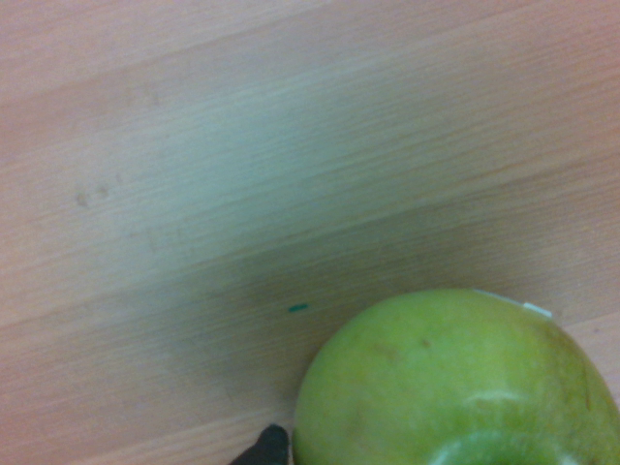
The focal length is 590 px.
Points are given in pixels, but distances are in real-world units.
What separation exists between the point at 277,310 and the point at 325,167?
41 millimetres

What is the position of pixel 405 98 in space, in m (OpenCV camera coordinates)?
(0.025, -0.034, 0.155)

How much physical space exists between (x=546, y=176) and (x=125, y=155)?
0.11 metres

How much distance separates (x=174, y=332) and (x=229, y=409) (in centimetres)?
2.6

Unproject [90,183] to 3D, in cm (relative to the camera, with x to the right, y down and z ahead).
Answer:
(-5.8, -1.1, 15.6)

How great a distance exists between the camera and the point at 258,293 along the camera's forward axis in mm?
159

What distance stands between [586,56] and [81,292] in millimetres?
146

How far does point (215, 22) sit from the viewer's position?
0.15 metres

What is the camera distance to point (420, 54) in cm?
15.4

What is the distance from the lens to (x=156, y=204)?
15.7 centimetres

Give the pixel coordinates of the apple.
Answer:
[455, 388]

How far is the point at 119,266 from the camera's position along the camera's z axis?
0.520 feet

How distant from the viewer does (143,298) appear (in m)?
0.16

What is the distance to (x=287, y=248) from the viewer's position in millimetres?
158

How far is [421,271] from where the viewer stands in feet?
0.52
